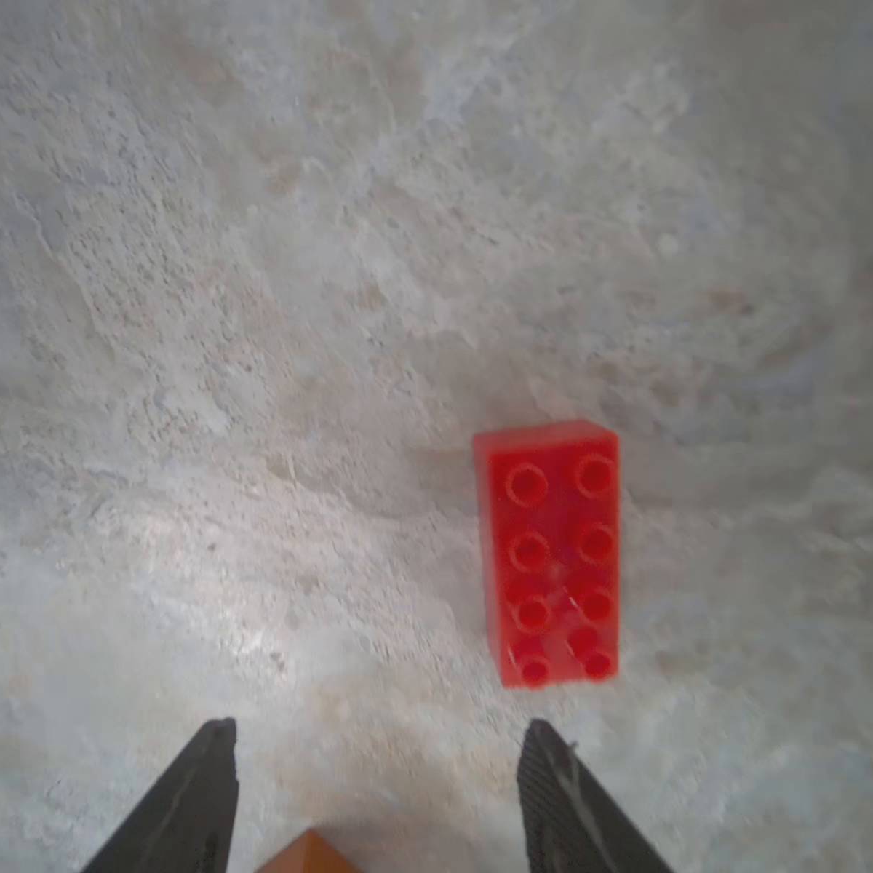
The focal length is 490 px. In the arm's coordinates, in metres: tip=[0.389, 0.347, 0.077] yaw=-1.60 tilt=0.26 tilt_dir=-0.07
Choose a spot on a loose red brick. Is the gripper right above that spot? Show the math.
Loose red brick: at (553, 554)
Spot straight below the gripper: (373, 599)
Gap right in the picture ≈ 0.045 m
Gap up in the picture ≈ 0.022 m
Picture right, in the arm's axes = (cos(yaw), sin(yaw)) = (cos(-1.60), sin(-1.60)) = (-0.029, -1.000)
Picture up, in the arm's axes = (-sin(yaw), cos(yaw)) = (1.000, -0.029)
Move = gap right * picture right + gap up * picture up = 0.045 * (-0.029, -1.000) + 0.022 * (1.000, -0.029) = (0.021, -0.046) m
New position = tip + move = (0.389, 0.347) + (0.021, -0.046) = (0.410, 0.301) m
Length of the move = sqrt(0.021^2 + (-0.046)^2) = 0.051 m
Lined up (within 0.02 m)? 0.051 >= 0.02, so no
